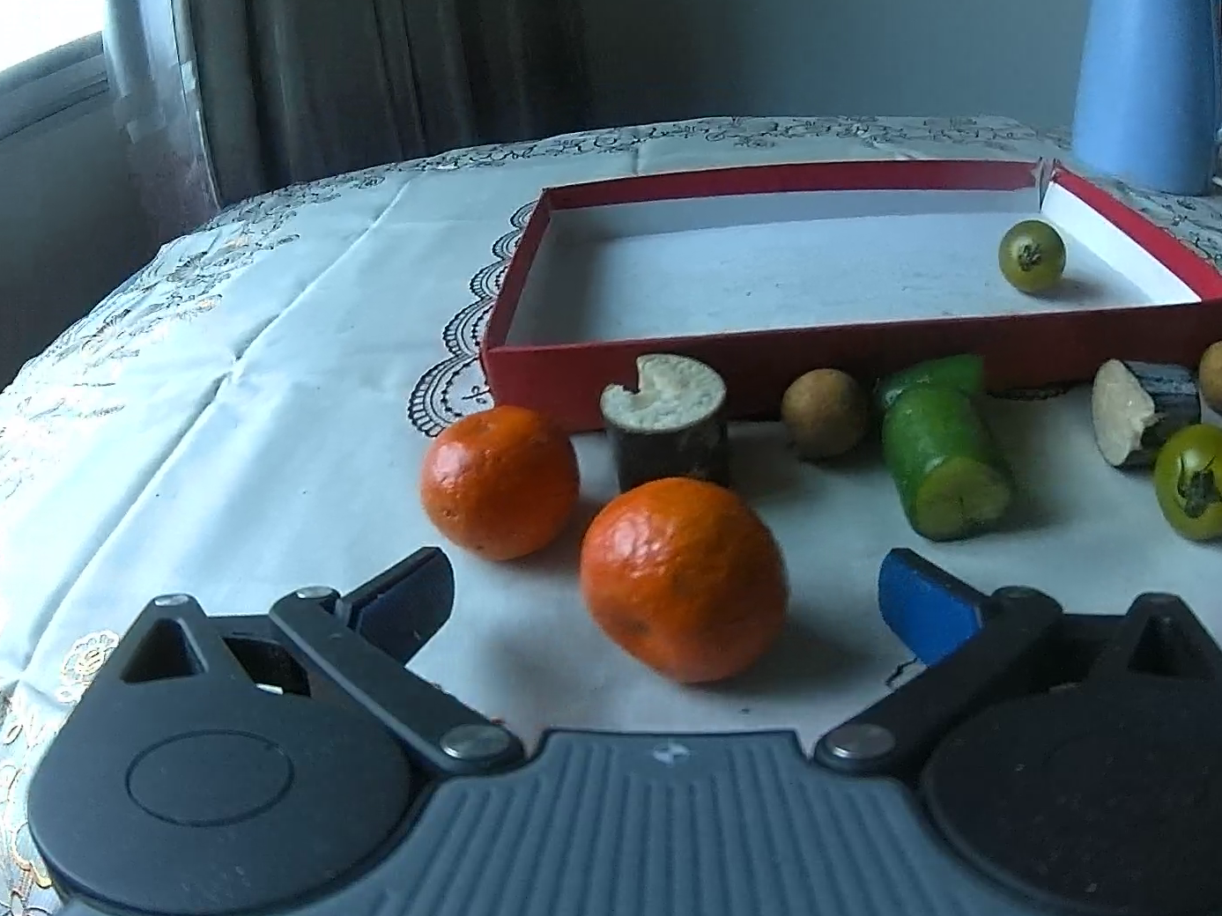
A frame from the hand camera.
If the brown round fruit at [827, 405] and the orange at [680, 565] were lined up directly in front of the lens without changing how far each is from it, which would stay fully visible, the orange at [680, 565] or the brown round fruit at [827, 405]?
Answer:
The orange
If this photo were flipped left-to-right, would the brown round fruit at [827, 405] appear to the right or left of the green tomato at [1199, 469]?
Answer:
Right
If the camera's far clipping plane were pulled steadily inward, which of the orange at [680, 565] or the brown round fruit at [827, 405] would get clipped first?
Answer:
The brown round fruit
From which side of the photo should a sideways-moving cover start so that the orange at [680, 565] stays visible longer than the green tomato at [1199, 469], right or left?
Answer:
Right
